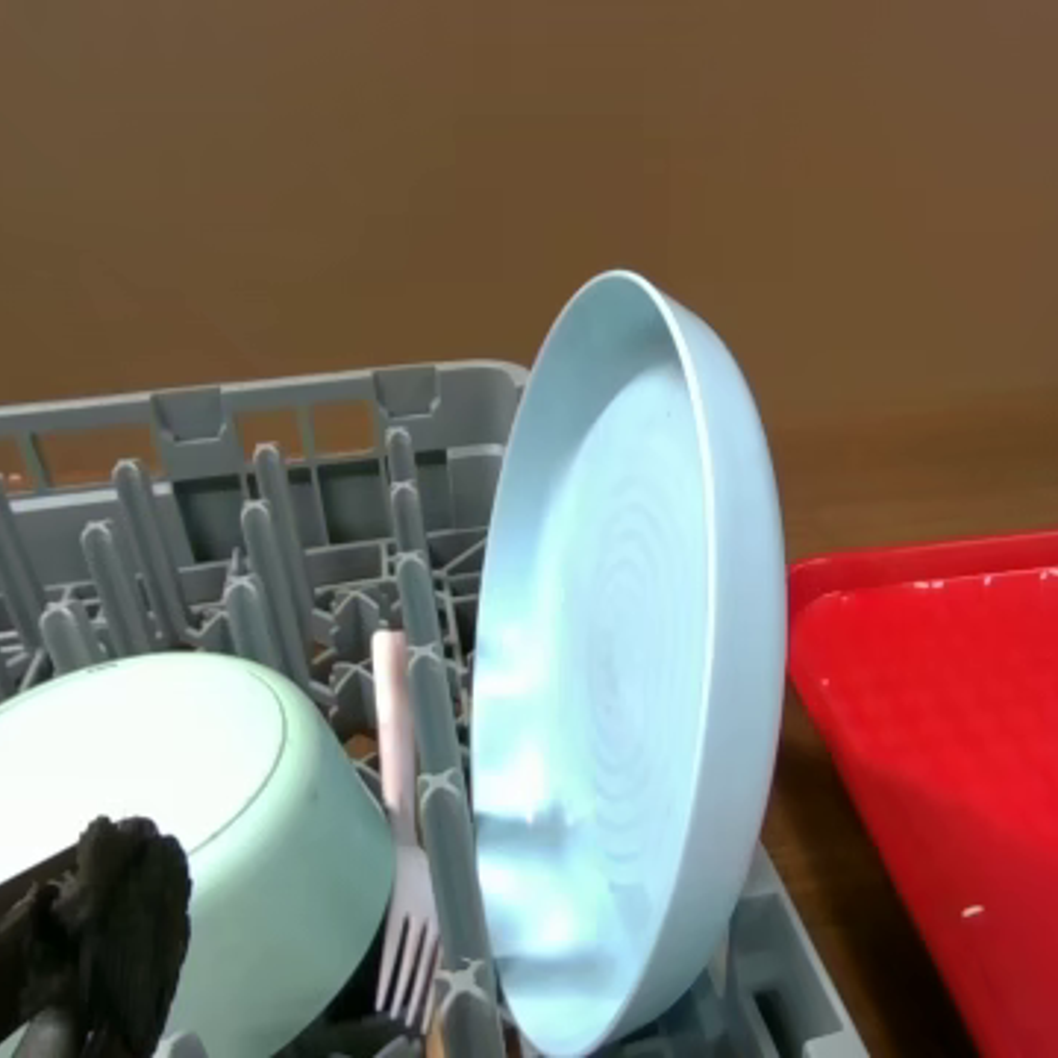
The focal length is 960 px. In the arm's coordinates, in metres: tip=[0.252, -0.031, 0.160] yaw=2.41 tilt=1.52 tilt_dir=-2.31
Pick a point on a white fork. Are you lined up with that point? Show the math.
White fork: at (412, 930)
Going straight down, the gripper lands: below the picture
Gap right in the picture ≈ -0.057 m
Gap up in the picture ≈ 0.093 m
Picture right, in the arm's axes = (cos(yaw), sin(yaw)) = (cos(2.41), sin(2.41)) = (-0.744, 0.668)
Picture up, in the arm's axes = (-sin(yaw), cos(yaw)) = (-0.668, -0.744)
Move = gap right * picture right + gap up * picture up = -0.057 * (-0.744, 0.668) + 0.093 * (-0.668, -0.744) = (-0.020, -0.107) m
Target = tip + move = (0.252, -0.031) + (-0.020, -0.107) = (0.232, -0.138) m
Length of the move = sqrt((-0.020)^2 + (-0.107)^2) = 0.109 m
Lined up (within 0.02 m)? 0.109 >= 0.02, so no
